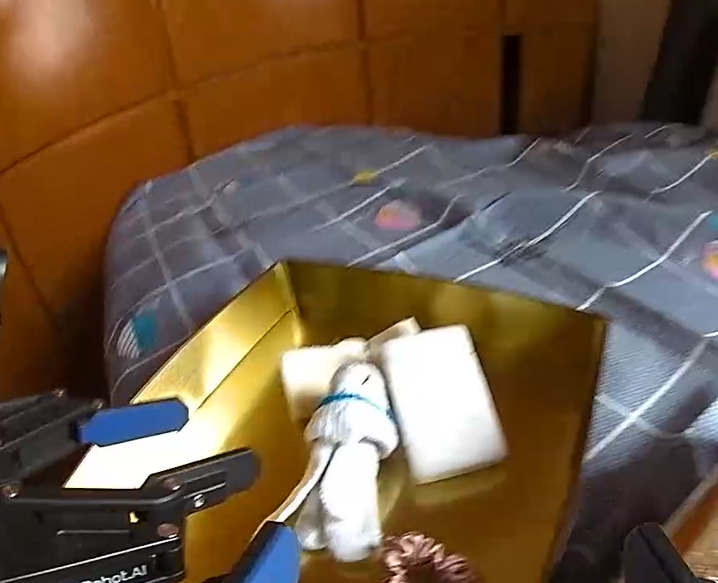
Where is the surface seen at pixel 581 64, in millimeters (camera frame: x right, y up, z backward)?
(603, 707, -1255)

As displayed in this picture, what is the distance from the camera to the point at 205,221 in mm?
680

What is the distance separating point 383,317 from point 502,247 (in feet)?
0.540

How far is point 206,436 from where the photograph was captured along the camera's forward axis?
13.62 inches

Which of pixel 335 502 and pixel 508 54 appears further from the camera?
pixel 508 54

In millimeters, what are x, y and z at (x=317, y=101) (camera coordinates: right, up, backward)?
(-101, 402, -996)

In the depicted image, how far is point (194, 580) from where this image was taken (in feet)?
0.819

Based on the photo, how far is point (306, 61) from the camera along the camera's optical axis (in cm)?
93.9

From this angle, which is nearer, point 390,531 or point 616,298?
point 390,531

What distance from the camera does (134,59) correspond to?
2.523 ft

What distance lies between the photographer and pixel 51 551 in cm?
10.9

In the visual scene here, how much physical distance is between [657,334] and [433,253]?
0.767 feet

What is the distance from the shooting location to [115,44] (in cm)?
73.8

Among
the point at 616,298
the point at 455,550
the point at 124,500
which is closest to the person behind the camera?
the point at 124,500

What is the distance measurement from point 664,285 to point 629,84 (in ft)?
3.721

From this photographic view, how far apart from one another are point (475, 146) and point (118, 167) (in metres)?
0.640

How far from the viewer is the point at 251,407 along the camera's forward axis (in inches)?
14.37

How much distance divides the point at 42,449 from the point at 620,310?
41.7 cm

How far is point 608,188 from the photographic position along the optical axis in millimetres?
570

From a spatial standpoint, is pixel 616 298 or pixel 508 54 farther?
pixel 508 54

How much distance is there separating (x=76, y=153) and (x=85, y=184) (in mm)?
64

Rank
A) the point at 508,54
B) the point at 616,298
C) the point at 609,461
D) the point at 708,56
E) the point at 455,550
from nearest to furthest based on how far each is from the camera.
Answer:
the point at 455,550 → the point at 609,461 → the point at 616,298 → the point at 708,56 → the point at 508,54

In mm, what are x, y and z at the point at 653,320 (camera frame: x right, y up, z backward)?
(240, -17, -357)
